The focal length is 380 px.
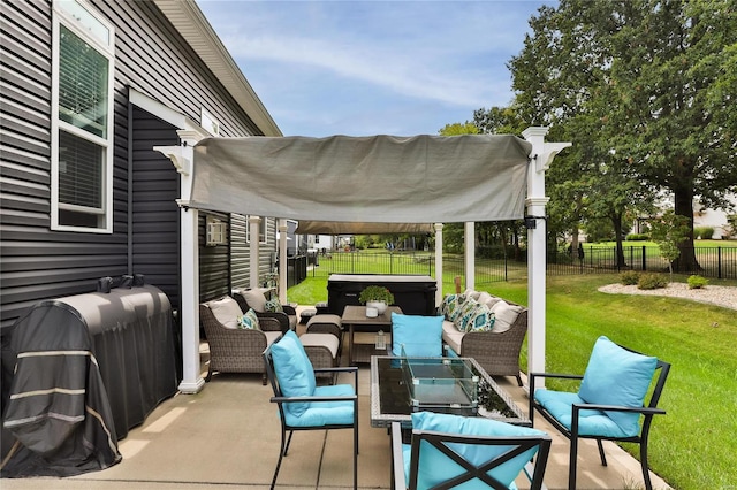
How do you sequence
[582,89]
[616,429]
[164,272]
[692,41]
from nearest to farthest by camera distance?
[616,429], [164,272], [692,41], [582,89]

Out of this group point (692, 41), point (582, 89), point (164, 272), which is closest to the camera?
point (164, 272)

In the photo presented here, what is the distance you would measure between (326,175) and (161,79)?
397 centimetres

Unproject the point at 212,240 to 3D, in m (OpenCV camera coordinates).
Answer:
(-2.83, -0.07, 6.88)

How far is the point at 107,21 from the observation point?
466 cm

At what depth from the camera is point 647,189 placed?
48.8ft

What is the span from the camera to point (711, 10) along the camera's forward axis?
37.4ft

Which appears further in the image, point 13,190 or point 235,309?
point 235,309

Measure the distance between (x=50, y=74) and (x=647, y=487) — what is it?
6.11 meters

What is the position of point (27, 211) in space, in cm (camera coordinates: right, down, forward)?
(-309, -31, 343)

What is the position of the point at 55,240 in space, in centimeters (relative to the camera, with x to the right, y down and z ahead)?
(-310, -4, 376)

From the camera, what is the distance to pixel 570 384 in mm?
4992

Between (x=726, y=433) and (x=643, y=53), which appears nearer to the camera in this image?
(x=726, y=433)

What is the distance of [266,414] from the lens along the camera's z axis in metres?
3.91

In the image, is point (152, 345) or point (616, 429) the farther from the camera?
point (152, 345)

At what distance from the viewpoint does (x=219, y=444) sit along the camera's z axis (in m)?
3.28

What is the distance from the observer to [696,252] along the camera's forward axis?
15.0m

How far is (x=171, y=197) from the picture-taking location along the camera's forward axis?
5.16 m

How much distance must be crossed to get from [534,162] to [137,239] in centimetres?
513

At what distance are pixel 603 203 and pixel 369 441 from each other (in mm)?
14205

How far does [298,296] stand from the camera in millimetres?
13344

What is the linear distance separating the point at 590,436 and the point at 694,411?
280 centimetres

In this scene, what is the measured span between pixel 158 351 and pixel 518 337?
4247 millimetres
